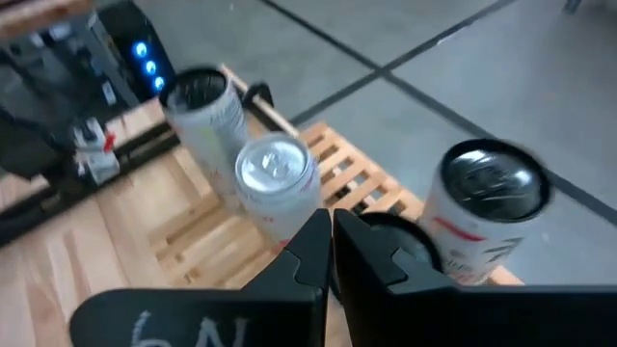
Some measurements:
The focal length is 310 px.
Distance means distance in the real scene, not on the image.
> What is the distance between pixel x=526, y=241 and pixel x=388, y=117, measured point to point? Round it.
approximately 0.9m
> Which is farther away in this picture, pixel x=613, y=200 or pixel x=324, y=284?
pixel x=613, y=200
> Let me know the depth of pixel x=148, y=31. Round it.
approximately 1.7m
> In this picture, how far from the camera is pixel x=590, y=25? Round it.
approximately 2.0m
